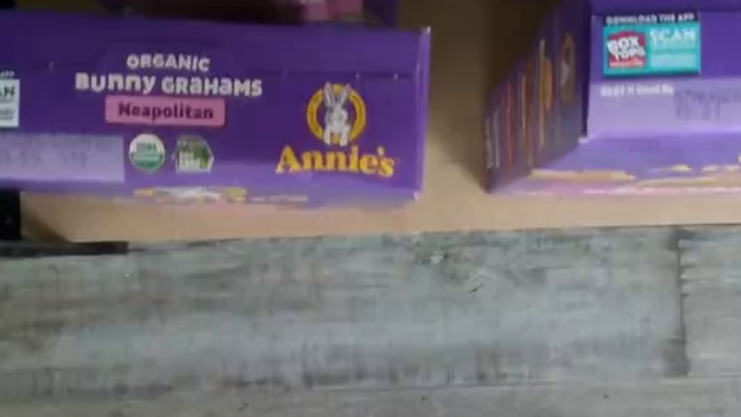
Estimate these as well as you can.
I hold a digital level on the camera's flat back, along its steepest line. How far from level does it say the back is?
Approximately 5 deg
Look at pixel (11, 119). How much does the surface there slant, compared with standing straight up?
Approximately 85 deg
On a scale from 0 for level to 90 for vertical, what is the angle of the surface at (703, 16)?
Approximately 1 deg
